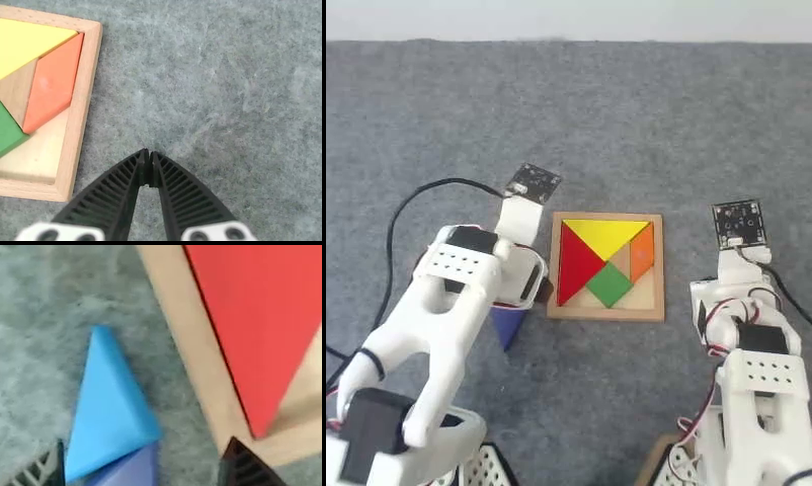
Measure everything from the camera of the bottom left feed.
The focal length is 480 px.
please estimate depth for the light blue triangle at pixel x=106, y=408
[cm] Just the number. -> 12.2
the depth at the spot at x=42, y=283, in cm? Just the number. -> 11.7
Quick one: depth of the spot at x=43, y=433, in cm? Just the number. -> 13.0
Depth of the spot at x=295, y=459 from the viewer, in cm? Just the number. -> 13.3
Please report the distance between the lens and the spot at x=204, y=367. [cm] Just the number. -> 12.3
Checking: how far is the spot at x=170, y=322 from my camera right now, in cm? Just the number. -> 12.0
